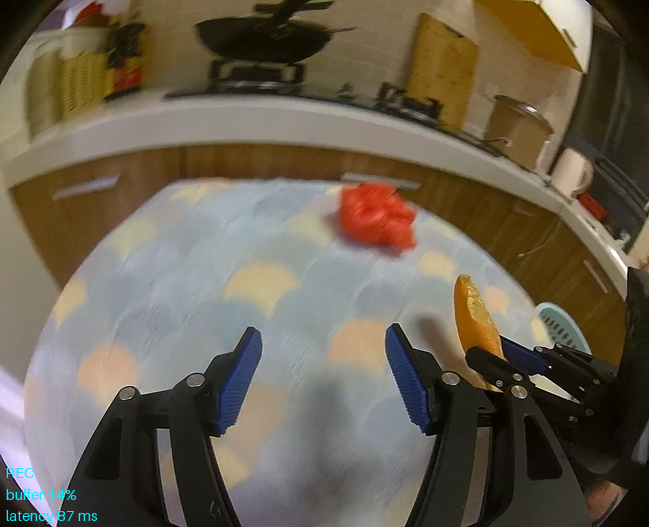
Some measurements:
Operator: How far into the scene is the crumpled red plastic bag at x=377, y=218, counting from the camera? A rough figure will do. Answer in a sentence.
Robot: From where the picture was taken, the crumpled red plastic bag at x=377, y=218 is about 240 millimeters away.
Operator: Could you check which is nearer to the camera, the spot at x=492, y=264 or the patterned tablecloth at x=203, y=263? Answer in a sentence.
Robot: Of the two, the spot at x=492, y=264 and the patterned tablecloth at x=203, y=263, the one nearest the camera is the patterned tablecloth at x=203, y=263.
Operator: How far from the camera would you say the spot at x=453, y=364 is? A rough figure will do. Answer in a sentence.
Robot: By my estimate, the spot at x=453, y=364 is 182 millimeters from the camera.
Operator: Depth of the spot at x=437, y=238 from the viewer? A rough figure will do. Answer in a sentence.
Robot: The spot at x=437, y=238 sits 307 millimeters from the camera.
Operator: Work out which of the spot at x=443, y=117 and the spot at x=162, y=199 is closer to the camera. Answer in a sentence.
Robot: Between the spot at x=443, y=117 and the spot at x=162, y=199, the one closer to the camera is the spot at x=162, y=199.
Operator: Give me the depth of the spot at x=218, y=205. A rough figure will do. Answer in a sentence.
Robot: The camera depth at the spot at x=218, y=205 is 248 millimeters.
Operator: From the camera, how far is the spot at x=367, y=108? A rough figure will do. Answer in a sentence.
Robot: The camera sees the spot at x=367, y=108 at a depth of 351 millimeters.
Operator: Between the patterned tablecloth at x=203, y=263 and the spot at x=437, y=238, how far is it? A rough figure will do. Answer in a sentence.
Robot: Taking depth into account, the spot at x=437, y=238 and the patterned tablecloth at x=203, y=263 are 280 millimeters apart.
